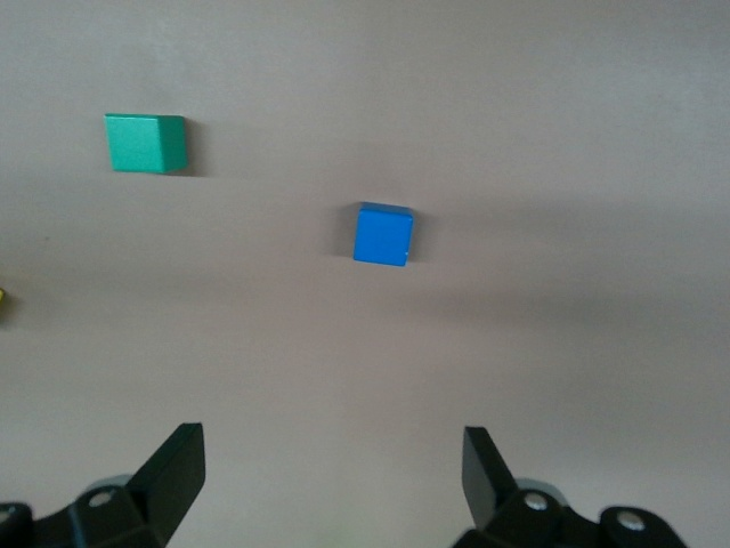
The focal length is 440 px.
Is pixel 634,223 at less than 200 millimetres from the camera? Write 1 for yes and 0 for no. 0
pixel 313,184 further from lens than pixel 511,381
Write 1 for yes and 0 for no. 0
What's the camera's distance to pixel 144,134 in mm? About 381 millimetres
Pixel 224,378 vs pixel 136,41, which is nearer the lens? Pixel 136,41
